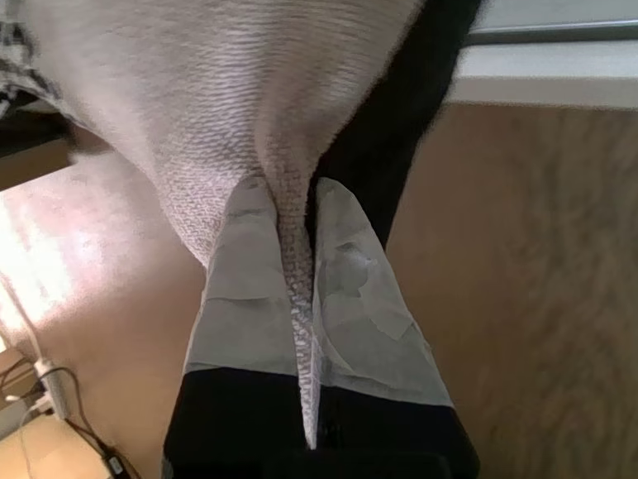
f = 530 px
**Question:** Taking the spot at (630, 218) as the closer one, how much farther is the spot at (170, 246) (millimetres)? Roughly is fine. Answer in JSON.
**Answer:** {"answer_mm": 353}

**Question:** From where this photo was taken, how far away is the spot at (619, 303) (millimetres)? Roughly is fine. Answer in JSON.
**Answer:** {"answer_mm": 343}

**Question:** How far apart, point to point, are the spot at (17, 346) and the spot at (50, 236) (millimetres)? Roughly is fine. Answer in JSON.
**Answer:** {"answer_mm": 823}

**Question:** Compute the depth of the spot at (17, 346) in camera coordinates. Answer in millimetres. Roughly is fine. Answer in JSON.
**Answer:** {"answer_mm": 1544}

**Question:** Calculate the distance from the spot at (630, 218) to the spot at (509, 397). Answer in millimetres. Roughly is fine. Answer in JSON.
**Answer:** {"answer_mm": 173}

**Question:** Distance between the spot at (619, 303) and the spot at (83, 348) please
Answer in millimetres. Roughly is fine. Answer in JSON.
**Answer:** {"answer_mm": 1050}

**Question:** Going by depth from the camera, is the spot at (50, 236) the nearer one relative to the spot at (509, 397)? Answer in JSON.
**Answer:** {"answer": false}

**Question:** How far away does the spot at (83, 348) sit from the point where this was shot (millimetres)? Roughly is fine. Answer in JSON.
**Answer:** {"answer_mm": 1109}

